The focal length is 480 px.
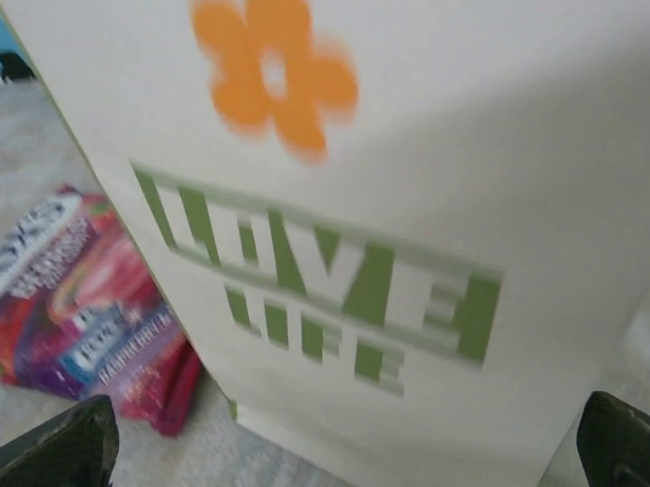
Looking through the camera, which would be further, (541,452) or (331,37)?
(541,452)

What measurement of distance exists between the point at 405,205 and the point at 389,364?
0.04 meters

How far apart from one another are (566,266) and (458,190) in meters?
0.02

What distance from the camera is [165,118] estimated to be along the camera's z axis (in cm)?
8.0

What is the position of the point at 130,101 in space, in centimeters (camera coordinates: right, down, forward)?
(-3.3, -2.4, 8.2)

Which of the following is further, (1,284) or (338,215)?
(1,284)

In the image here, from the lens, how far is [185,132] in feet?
0.26

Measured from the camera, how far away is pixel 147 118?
0.08m

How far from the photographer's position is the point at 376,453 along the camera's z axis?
139mm

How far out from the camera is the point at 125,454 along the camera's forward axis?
0.644 ft

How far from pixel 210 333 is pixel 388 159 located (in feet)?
0.31

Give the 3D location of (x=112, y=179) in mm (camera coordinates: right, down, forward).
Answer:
(-46, -14, 104)

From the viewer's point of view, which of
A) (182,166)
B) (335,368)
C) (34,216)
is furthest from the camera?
(34,216)

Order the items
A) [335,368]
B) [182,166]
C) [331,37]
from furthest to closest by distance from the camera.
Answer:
[335,368] → [182,166] → [331,37]

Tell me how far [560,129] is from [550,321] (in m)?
0.03

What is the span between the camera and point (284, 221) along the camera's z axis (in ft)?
0.27

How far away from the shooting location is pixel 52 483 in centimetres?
7.6

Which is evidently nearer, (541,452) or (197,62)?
(197,62)

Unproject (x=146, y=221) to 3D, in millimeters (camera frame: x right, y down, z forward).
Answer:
(-41, -5, 109)

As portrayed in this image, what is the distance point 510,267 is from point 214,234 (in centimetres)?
5.9

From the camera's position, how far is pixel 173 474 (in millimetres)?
188

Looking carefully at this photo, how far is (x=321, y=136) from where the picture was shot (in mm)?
66

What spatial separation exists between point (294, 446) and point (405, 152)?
150mm
